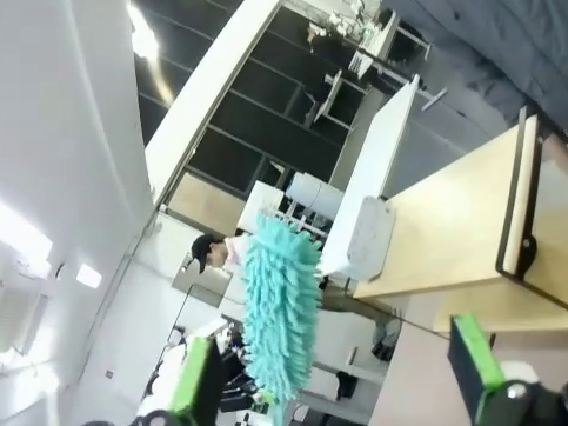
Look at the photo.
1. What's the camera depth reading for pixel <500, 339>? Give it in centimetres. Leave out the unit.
77
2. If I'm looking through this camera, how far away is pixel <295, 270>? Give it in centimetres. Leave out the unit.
51
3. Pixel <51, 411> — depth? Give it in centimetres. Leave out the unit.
429
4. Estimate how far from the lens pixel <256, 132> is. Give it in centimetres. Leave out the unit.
636
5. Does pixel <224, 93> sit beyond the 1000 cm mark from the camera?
no
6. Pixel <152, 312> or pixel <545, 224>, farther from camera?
pixel <152, 312>
